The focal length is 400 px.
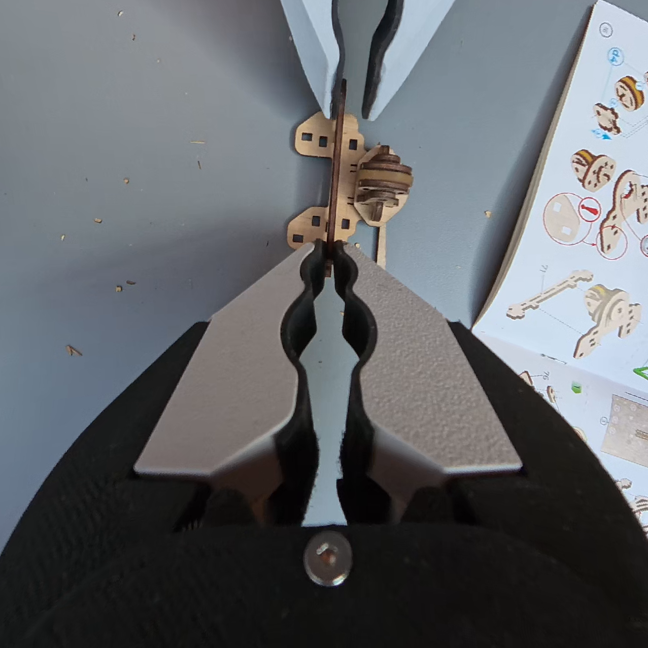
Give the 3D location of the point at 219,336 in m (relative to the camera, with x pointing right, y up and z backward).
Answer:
(-0.024, -0.002, -0.094)

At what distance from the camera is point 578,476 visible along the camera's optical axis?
65 millimetres

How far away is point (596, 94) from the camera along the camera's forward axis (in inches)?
6.21

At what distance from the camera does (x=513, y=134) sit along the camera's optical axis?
0.536 ft

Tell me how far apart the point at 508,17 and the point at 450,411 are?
0.176 m

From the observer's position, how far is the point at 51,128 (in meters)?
0.151

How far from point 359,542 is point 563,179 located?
0.553ft

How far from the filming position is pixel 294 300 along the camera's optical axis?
104 millimetres

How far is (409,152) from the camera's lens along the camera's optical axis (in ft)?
0.531

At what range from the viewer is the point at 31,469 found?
17.5 cm

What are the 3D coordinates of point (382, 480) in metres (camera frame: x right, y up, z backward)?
(0.011, -0.028, -0.077)

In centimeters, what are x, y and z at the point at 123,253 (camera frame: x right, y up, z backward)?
(-8.1, 3.0, -16.2)

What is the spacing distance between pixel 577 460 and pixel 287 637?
0.051 metres

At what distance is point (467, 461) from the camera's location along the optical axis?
68 mm

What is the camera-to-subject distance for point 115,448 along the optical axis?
2.82 inches
